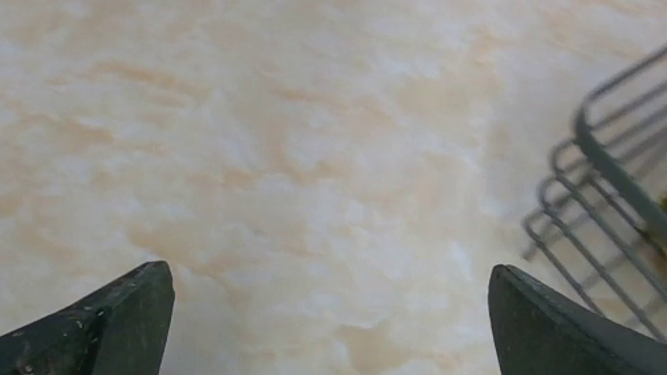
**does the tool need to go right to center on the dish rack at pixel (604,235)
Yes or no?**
Yes.

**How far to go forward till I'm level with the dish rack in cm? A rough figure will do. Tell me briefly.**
Close to 14 cm.

